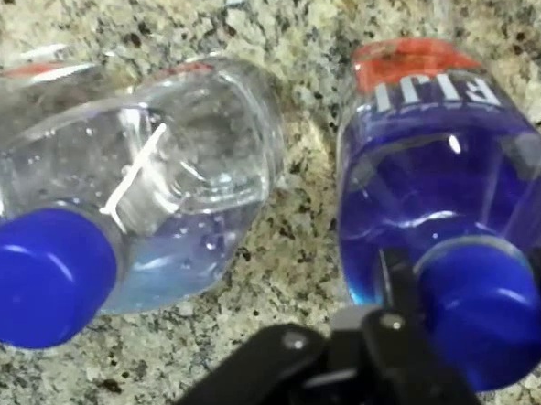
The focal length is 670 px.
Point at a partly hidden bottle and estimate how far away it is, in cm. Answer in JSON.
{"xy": [140, 173], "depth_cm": 18.4}
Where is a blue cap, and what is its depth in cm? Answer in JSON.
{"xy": [38, 276], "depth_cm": 15.0}
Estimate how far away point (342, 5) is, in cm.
29.8
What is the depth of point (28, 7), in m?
0.31
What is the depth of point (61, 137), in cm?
18.6
